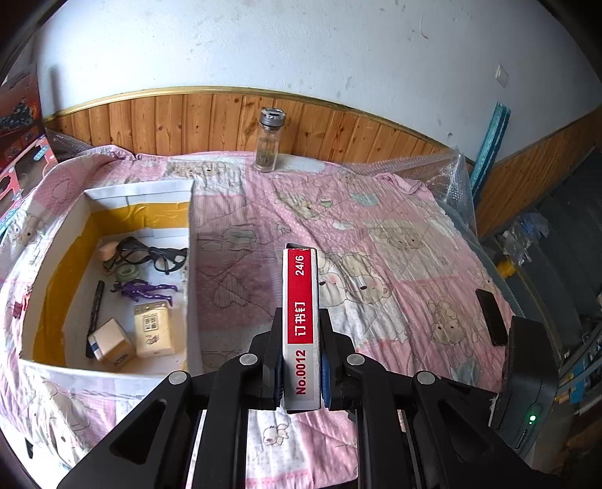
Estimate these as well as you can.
how far the staple box at (301, 324) from pixel (417, 219)
Reply in plain English. I'd say 0.704 m.
Looking at this photo, what's the depth of the staple box at (301, 324)? Reply in plain English. It's roughly 0.088 m from the lens.
Pixel (279, 344) is it farther from camera than pixel (124, 342)? nope
How far off is pixel (355, 159) from whoever took this picture? Reply in plain English. 0.766 m, roughly.
